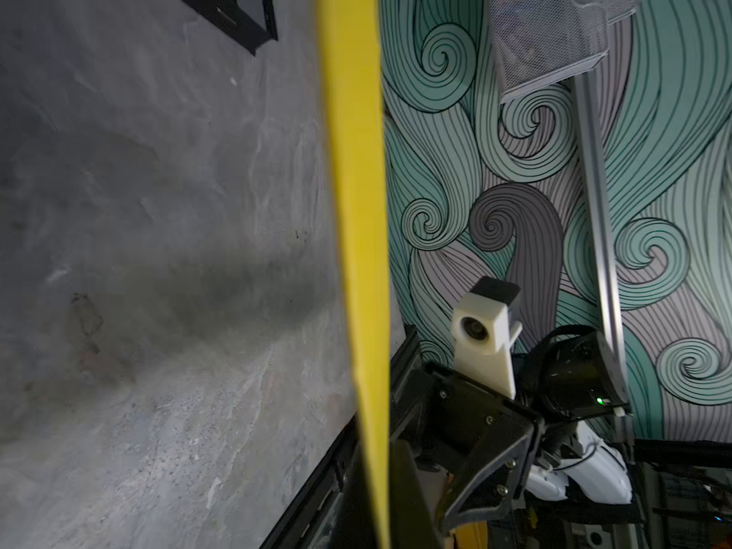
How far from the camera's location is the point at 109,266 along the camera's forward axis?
0.805ft

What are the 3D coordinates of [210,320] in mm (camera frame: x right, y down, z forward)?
(-151, 43, 308)

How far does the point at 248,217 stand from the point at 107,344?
18.1 cm

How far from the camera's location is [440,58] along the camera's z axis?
0.613 m

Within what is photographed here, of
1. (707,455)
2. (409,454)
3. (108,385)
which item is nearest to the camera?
(409,454)

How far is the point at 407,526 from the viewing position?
0.061m

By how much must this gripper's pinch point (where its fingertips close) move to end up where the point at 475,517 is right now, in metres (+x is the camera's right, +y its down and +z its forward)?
(0.065, 0.092, 0.094)

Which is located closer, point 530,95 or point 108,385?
point 108,385

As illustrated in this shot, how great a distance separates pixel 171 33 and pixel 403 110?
45.4 cm

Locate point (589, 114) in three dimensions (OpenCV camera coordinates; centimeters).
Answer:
(38.3, -25.6, 51.0)

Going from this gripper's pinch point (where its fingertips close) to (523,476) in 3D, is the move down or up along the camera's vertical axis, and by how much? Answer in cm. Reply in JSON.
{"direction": "down", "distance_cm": 8.5}

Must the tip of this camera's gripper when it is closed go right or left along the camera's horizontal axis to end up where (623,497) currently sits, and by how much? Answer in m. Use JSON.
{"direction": "right", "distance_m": 0.343}

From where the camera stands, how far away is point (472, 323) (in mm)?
223

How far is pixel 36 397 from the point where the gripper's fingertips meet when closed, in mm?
237

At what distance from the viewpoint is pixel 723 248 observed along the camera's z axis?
48.6cm

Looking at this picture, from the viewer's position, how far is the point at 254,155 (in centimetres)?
39.1

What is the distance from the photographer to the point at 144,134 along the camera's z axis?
0.284 metres

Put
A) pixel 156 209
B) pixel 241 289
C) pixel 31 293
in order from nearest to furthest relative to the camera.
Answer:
pixel 31 293 < pixel 156 209 < pixel 241 289

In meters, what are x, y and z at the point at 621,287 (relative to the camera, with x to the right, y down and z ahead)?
(0.494, 0.024, 0.567)

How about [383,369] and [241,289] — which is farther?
[241,289]

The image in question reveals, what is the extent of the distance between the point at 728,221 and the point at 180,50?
81.0 centimetres

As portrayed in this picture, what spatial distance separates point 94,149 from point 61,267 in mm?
90

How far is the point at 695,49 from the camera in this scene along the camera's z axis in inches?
17.82

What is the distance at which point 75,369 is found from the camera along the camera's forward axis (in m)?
0.219

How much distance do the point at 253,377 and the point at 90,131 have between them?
9.55 inches

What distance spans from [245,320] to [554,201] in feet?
1.927
